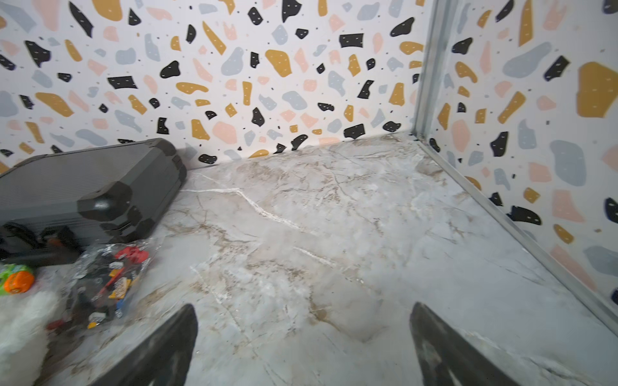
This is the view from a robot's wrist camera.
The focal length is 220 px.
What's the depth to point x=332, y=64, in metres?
0.483 metres
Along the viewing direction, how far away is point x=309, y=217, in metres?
0.370 metres
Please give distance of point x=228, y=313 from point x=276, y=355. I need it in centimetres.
7.8 centimetres
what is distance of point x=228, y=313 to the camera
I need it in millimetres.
268 millimetres
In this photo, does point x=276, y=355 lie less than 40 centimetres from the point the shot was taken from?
yes
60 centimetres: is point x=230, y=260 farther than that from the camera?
no
